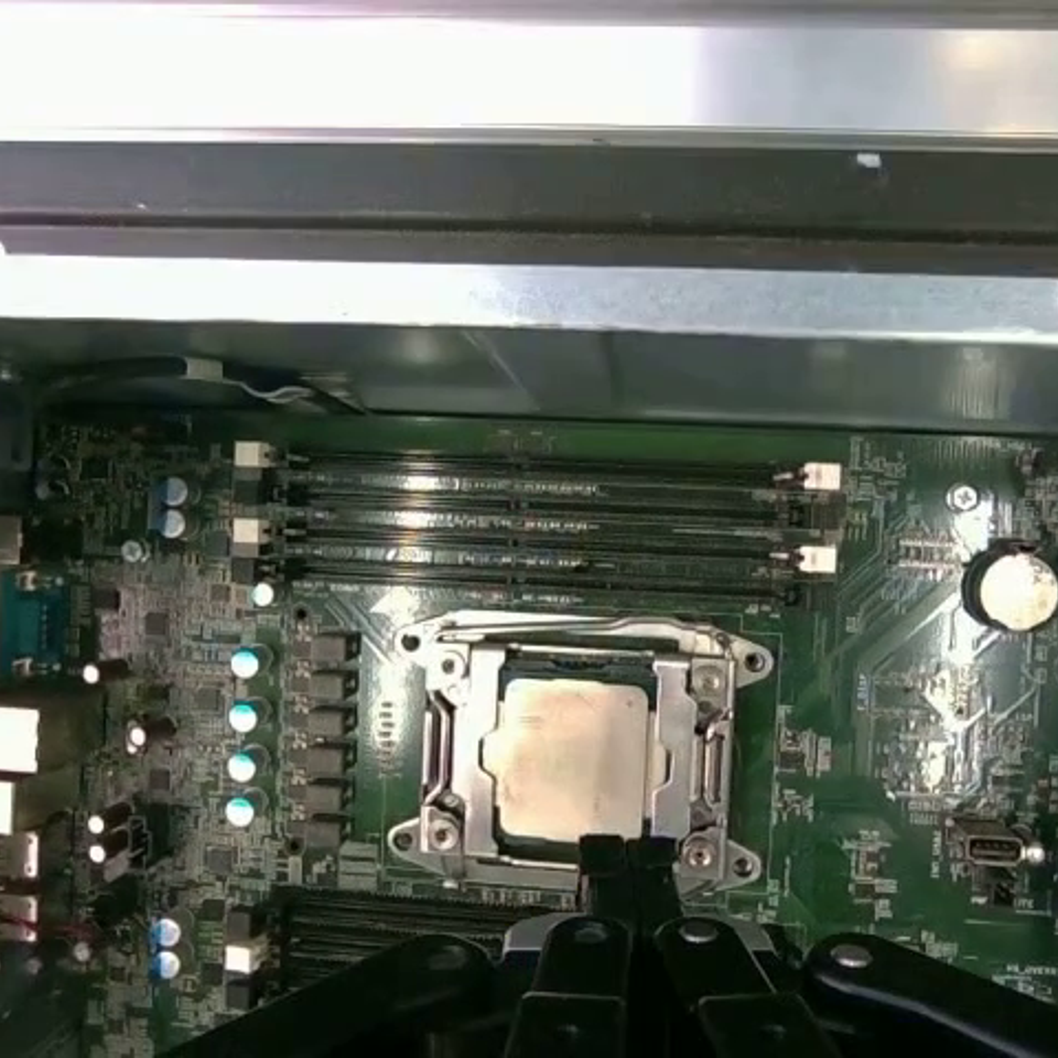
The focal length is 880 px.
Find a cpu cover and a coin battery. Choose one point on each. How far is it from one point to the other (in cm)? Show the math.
Cpu cover: at (452, 752), depth ≈ 23.8 cm
Coin battery: at (1015, 591), depth ≈ 22.4 cm
Gap in the image plane ≈ 15.3 cm
Depth gap = 23.8 - 22.4 = 1.4 cm
Total distance = sqrt(gap in the image plane^2 + depth gap^2) = sqrt(15.3^2 + 1.4^2) = 15.4 cm
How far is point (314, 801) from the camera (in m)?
0.238
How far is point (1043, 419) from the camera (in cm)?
20.2
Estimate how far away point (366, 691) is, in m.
0.244
